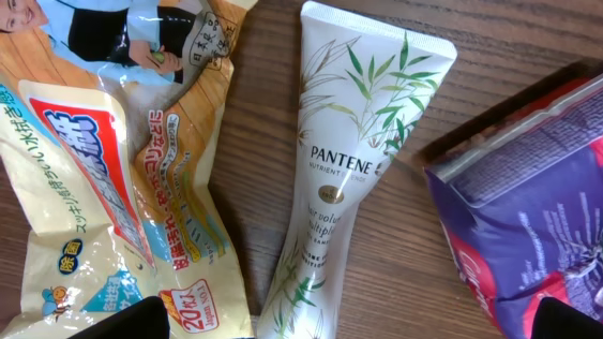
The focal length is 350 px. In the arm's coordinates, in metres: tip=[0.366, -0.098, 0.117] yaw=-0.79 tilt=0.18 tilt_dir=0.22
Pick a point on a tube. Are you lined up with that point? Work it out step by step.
Tube: at (377, 64)
Spot straight below the gripper: (328, 220)
Error right in the image ≈ 0.024 m
Error up in the image ≈ 0.069 m
Image right, in the arm's axes = (cos(yaw), sin(yaw)) = (cos(-0.79), sin(-0.79)) = (0.704, -0.710)
Image up, in the arm's axes = (-sin(yaw), cos(yaw)) = (0.710, 0.704)
Move = error right × image right + error up × image up = 0.024 × (0.704, -0.710) + 0.069 × (0.710, 0.704) = (0.066, 0.032) m
Goal = tip + move = (0.366, -0.098) + (0.066, 0.032) = (0.432, -0.066) m
Distance to move = √(0.066² + 0.032²) = 0.073 m
Lined up (within 0.02 m)? 0.073 ≥ 0.02, so no
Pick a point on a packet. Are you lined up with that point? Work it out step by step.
Packet: at (118, 68)
Spot straight below the gripper: (328, 220)
Error right in the image ≈ -0.082 m
Error up in the image ≈ 0.066 m
Image right, in the arm's axes = (cos(yaw), sin(yaw)) = (cos(-0.79), sin(-0.79)) = (0.704, -0.710)
Image up, in the arm's axes = (-sin(yaw), cos(yaw)) = (0.710, 0.704)
Move = error right × image right + error up × image up = -0.082 × (0.704, -0.710) + 0.066 × (0.710, 0.704) = (-0.011, 0.105) m
Goal = tip + move = (0.366, -0.098) + (-0.011, 0.105) = (0.355, 0.007) m
Distance to move = √((-0.011)² + 0.105²) = 0.106 m
Lined up (within 0.02 m)? 0.106 ≥ 0.02, so no
